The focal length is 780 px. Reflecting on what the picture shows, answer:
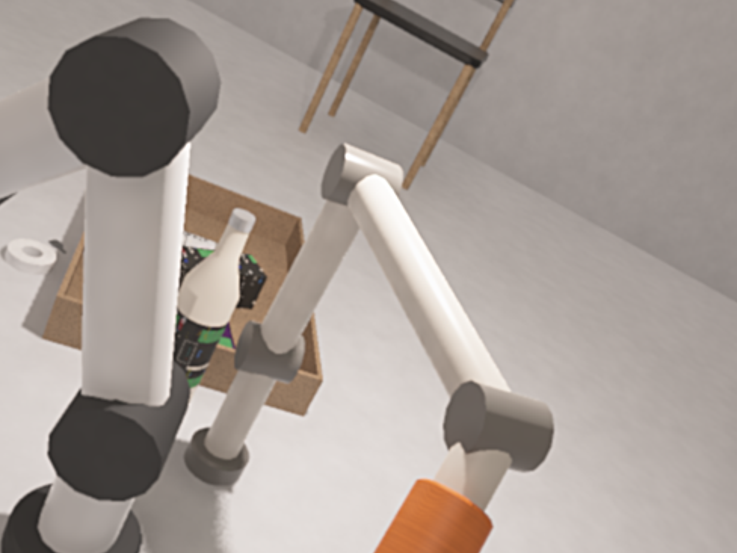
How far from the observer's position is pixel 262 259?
161.8 centimetres

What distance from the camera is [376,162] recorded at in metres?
0.83

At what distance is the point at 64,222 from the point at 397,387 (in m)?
0.67

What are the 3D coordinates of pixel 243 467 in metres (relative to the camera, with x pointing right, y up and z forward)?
(-0.162, -0.248, 1.010)

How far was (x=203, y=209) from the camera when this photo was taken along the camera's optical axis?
1663mm

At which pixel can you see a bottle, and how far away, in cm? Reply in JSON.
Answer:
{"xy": [209, 301], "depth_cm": 101.2}

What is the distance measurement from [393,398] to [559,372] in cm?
60.5

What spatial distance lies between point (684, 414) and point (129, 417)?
65.49 inches

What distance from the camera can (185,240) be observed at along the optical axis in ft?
4.73

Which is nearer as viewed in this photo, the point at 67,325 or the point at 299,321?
the point at 299,321

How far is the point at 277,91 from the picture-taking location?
2841 mm

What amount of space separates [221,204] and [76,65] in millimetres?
1110

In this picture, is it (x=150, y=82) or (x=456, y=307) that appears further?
(x=456, y=307)

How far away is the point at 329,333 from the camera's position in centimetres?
148.8

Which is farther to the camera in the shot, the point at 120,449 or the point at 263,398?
the point at 263,398

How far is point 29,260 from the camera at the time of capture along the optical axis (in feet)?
3.96

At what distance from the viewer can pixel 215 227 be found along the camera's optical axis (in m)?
1.64

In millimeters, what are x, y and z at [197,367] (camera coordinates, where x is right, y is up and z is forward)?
(-234, -125, 1065)
